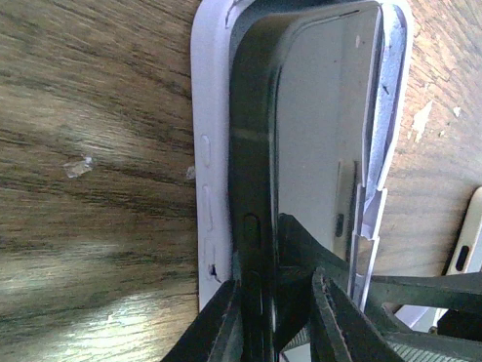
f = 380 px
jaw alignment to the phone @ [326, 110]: 1.4 cm to the right and 3.7 cm up
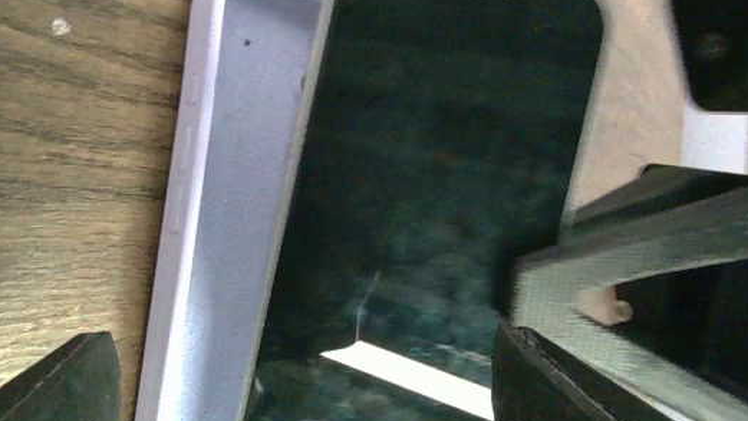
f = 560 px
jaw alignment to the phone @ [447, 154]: 3.2 cm to the right and 1.9 cm up
